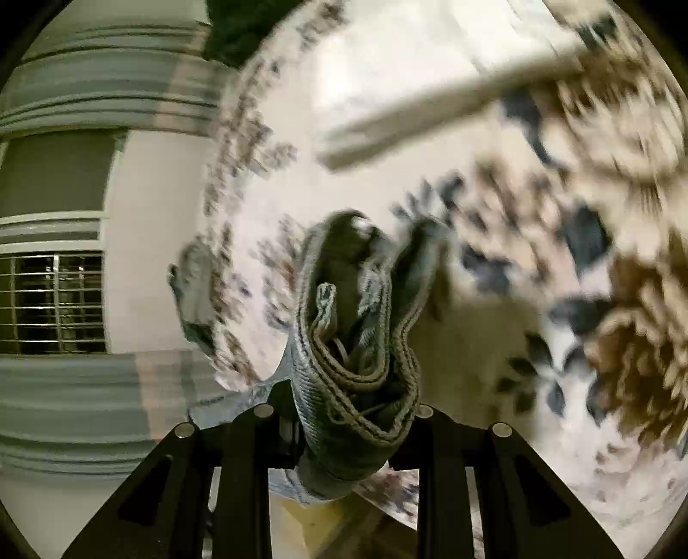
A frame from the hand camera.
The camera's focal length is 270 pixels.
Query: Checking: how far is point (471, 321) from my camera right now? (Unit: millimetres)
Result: The depth is 183 millimetres.
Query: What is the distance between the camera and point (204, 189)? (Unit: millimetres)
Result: Estimated at 1010 millimetres.
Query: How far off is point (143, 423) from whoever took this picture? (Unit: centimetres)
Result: About 99.0 centimetres.
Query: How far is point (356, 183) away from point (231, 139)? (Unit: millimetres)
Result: The distance is about 725 millimetres.
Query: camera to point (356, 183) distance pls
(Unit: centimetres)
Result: Estimated at 28.1 centimetres.
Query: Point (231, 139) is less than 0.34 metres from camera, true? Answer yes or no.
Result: No
